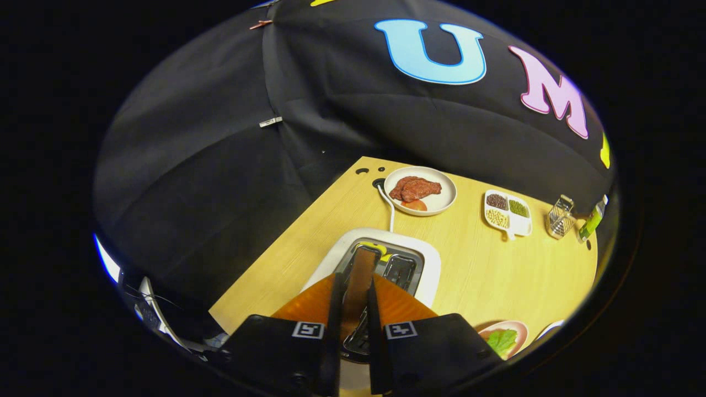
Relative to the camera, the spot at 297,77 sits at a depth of 50.6 centimeters.
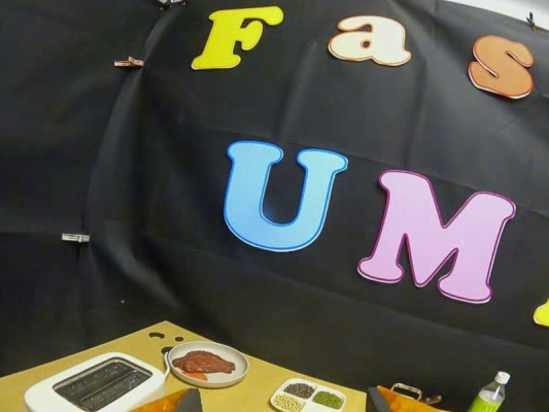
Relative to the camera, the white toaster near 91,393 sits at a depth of 31.8 centimeters.
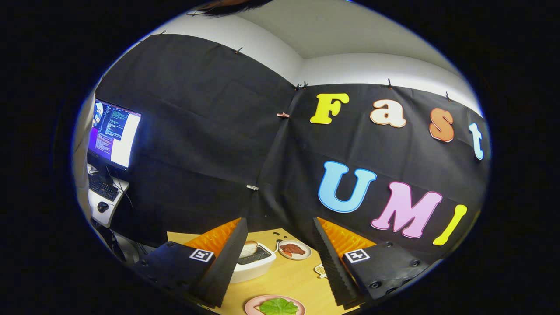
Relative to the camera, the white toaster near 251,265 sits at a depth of 31.8 centimeters.
